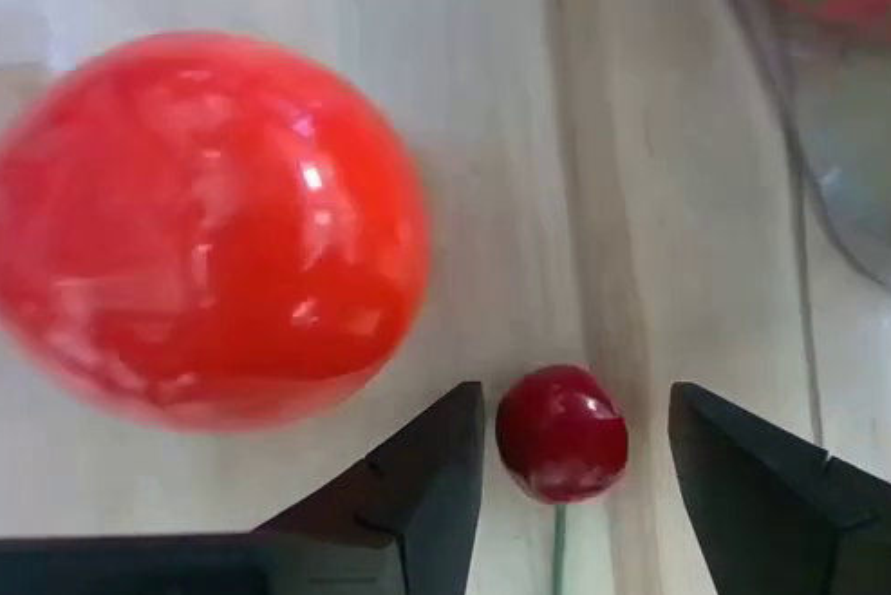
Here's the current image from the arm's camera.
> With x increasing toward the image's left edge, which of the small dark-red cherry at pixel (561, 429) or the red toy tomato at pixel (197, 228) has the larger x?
The red toy tomato
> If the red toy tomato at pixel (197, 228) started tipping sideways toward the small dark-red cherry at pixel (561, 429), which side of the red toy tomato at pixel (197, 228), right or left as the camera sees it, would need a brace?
Right
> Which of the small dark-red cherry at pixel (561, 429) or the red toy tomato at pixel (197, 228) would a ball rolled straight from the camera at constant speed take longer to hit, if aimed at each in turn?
The small dark-red cherry
